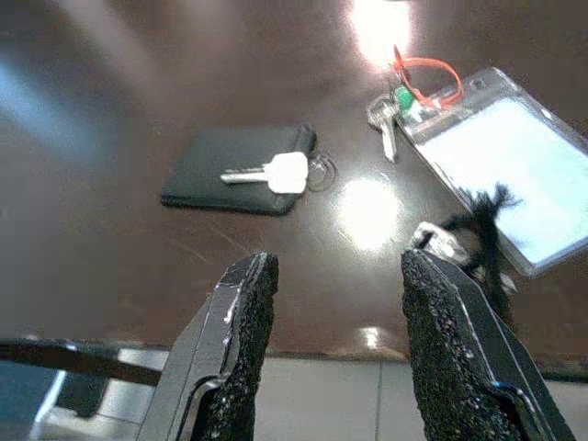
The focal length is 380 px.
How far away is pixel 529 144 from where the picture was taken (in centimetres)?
17.2

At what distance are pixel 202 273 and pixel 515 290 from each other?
0.152 meters

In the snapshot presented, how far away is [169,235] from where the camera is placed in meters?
0.232

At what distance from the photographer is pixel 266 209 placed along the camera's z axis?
0.695 ft

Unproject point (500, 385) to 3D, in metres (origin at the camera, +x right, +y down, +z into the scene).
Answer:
(0.035, 0.029, 0.064)

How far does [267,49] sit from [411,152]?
16.7 cm

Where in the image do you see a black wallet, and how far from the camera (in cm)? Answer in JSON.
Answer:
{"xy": [209, 154], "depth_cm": 25.5}

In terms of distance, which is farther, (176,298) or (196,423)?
(176,298)

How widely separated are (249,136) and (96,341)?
15.5cm

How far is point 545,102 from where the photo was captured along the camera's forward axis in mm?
181

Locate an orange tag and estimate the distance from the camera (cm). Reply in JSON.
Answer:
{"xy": [422, 96], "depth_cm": 21.2}

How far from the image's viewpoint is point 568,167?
0.525 ft

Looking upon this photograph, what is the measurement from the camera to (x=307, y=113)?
0.793ft

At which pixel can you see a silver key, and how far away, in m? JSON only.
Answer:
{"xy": [265, 173], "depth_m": 0.223}

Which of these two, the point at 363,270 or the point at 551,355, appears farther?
the point at 363,270

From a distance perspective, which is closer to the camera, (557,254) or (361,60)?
(557,254)

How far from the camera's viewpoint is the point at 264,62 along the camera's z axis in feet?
0.958

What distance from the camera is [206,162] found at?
252 millimetres

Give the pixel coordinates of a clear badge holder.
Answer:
(502, 175)

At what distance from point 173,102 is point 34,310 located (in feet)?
0.607

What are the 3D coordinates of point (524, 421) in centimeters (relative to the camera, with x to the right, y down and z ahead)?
(3.7, 3.3, 6.0)
